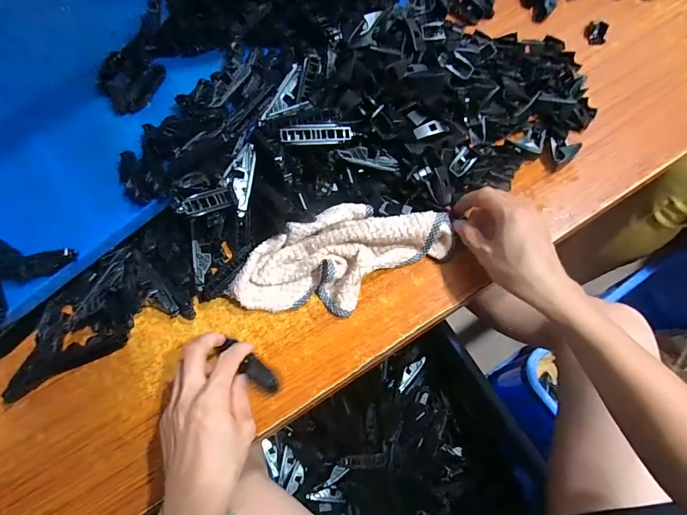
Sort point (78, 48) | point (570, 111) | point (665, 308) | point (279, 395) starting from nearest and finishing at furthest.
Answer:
1. point (279, 395)
2. point (570, 111)
3. point (78, 48)
4. point (665, 308)

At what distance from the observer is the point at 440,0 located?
0.518 metres

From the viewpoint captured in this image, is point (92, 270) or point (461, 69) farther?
point (461, 69)

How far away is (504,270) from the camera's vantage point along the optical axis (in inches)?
12.45

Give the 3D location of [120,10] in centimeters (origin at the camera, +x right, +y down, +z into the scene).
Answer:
(-31.0, -34.3, 50.8)

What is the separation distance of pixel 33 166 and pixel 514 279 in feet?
1.864

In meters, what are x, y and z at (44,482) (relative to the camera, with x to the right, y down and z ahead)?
(-0.261, 0.197, 0.319)

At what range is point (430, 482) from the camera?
0.567 m

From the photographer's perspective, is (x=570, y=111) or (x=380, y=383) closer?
(x=570, y=111)

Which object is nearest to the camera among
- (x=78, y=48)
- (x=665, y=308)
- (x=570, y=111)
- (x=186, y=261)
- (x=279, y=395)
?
(x=279, y=395)

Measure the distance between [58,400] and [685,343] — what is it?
3.302ft

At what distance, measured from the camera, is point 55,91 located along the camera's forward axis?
1.703 ft

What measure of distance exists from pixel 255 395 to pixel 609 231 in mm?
628

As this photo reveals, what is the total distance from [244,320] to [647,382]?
347 millimetres

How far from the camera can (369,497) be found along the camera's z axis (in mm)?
576

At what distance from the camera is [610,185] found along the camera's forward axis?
0.397 metres

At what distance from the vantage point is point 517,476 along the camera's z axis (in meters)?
0.538

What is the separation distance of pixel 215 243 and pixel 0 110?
1.234 feet

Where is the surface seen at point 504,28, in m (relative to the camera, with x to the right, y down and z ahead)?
(0.231, -0.328, 0.523)

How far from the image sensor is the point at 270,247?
0.380 metres

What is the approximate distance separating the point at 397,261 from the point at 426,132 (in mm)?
152

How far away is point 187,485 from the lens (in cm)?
25.7

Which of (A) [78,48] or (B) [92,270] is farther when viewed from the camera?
(A) [78,48]
